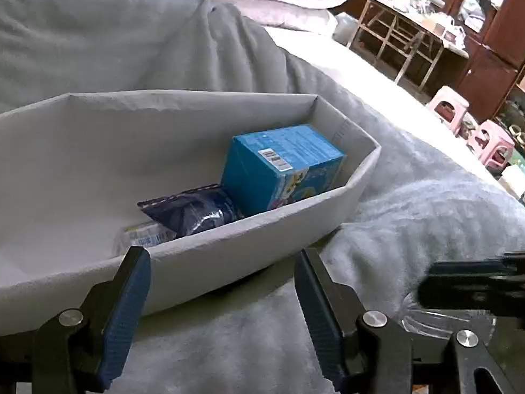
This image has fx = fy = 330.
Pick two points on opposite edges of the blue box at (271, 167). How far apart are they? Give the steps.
Actual span: about 11.7 cm
Opposite edges: (221, 181), (339, 149)
Span in pixels = sqrt((339 - 221)^2 + (181 - 149)^2) = 122 px
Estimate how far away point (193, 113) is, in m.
0.28
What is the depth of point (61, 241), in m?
0.23
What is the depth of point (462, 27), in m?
2.06
